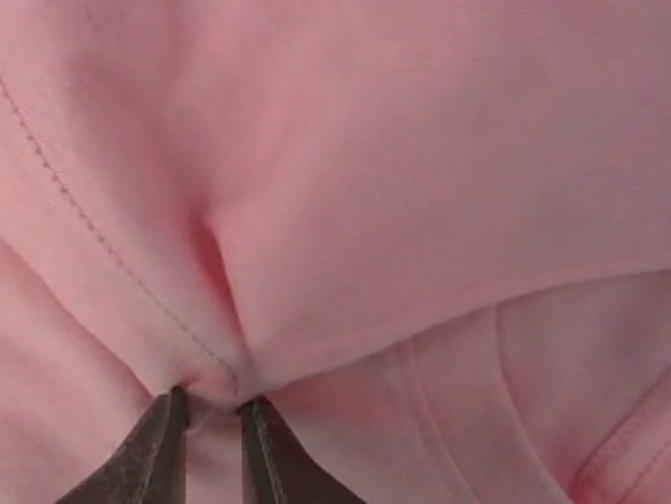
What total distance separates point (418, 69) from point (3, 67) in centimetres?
6.3

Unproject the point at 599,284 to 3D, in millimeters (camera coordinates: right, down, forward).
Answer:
(46, 6, 149)

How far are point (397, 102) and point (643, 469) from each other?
0.295 ft

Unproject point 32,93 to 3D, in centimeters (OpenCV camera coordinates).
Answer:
(-4.7, -2.4, 12.0)

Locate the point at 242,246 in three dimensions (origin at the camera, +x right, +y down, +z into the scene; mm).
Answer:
(-15, -1, 133)

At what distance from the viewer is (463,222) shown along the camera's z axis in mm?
135

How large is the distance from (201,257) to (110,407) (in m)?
0.038

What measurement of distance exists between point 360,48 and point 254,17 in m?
0.017

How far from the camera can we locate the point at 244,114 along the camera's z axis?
0.432 feet

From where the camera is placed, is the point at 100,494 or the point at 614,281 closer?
the point at 100,494

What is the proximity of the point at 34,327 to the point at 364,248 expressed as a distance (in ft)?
0.206

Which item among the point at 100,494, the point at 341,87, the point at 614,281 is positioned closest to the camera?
the point at 100,494

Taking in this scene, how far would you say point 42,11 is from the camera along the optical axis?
0.117 meters

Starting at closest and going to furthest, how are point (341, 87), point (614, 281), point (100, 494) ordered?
point (100, 494), point (341, 87), point (614, 281)

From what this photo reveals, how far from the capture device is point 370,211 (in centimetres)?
13.1

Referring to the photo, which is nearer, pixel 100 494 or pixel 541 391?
pixel 100 494

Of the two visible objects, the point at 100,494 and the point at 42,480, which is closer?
the point at 100,494

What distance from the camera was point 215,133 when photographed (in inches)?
5.22

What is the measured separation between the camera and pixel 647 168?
137 mm

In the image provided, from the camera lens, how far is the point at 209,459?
0.156 m

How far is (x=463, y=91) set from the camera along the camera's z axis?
12.7 cm

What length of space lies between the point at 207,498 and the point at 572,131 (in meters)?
0.096

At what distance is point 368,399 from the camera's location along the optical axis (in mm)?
152
